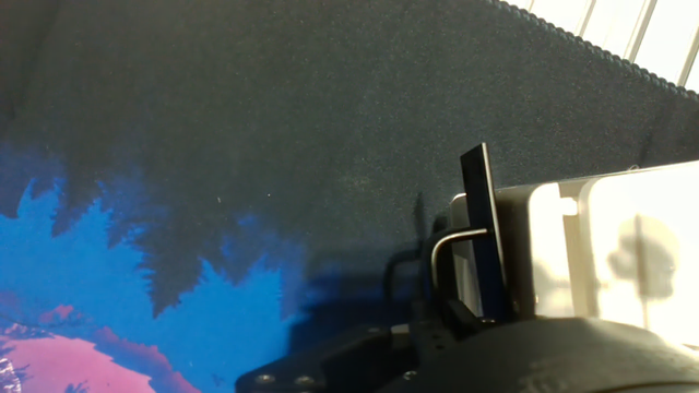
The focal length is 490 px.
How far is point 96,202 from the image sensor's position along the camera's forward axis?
0.350 metres

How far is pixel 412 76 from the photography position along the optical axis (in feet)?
1.205

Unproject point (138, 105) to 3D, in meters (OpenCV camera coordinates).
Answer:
(-0.156, -0.067, 0.354)

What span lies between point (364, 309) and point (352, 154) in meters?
0.114

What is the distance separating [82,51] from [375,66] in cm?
20.9

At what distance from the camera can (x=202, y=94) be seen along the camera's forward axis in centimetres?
35.7

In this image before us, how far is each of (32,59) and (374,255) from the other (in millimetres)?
280

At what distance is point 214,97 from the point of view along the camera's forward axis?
357mm

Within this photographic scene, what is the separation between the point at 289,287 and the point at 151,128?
151 millimetres

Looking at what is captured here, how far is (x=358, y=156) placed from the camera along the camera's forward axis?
0.364 m

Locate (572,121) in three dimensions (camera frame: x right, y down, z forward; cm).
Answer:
(16.4, -5.8, 37.5)

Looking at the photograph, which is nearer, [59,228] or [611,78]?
[59,228]

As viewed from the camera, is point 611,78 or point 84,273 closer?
point 84,273

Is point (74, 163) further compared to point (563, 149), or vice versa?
point (563, 149)

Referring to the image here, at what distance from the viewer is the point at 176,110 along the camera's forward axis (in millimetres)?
355

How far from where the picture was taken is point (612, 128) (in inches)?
14.83

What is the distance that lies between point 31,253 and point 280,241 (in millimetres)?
172

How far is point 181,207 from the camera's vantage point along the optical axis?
1.162ft

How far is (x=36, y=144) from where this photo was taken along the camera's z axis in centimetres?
34.8

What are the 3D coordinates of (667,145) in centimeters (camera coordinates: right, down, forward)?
(23.8, -4.0, 37.9)
